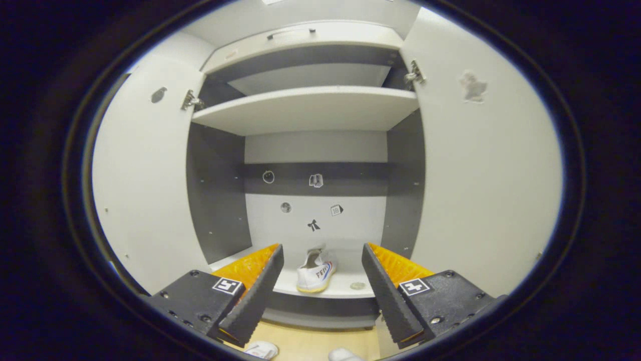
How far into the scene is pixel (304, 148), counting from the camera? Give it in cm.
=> around 48.2 centimetres
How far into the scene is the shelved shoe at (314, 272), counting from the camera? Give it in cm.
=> around 27.5 centimetres
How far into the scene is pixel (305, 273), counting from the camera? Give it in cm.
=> around 27.0 centimetres
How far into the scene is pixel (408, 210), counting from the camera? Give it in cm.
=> around 31.1 centimetres
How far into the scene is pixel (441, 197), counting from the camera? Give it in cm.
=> around 16.4 centimetres
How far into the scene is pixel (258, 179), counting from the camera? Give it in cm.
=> around 50.7 centimetres
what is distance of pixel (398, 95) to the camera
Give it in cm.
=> around 21.6 centimetres
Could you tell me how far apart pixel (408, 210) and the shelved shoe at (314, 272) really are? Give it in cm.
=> around 24.8 centimetres
